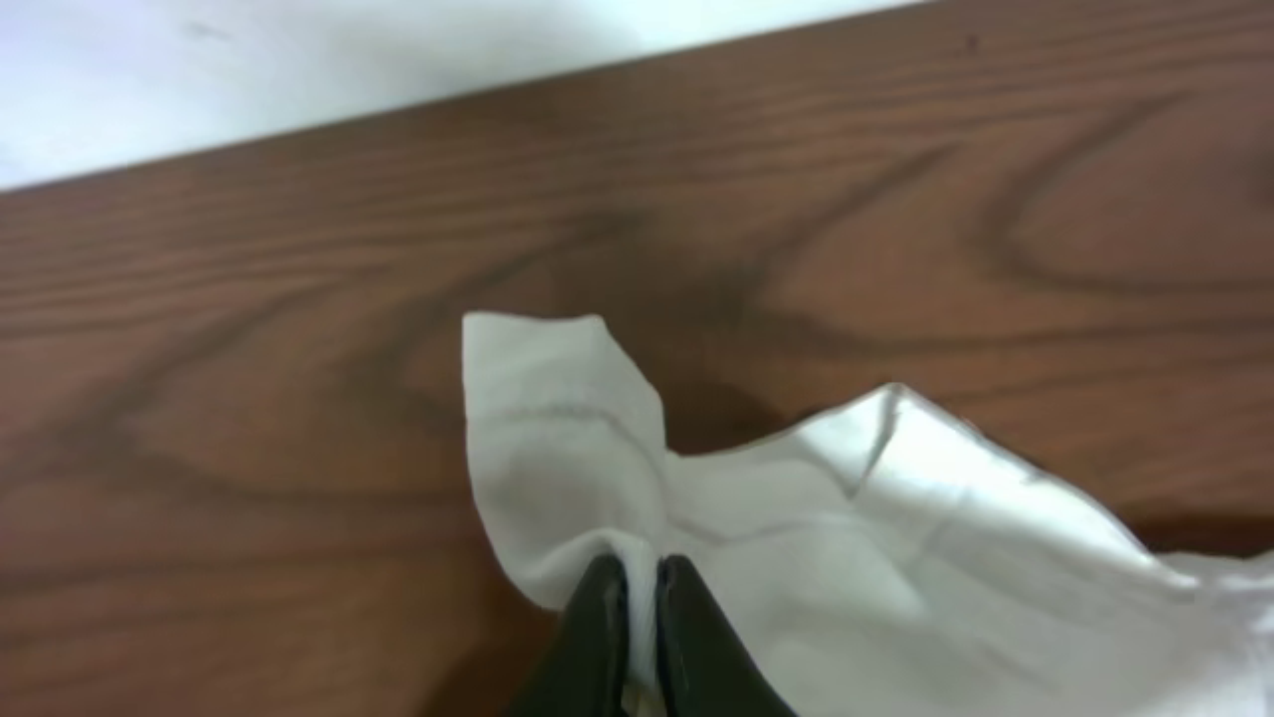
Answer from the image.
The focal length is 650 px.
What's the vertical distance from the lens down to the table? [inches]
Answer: It's 7.4 in up.
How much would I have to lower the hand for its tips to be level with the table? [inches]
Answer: I'd estimate 3.4 in.
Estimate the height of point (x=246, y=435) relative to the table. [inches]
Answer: Its height is 0.0 in.
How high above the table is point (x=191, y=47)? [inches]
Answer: It's 1.6 in up.
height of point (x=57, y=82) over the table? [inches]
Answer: Its height is 1.4 in.
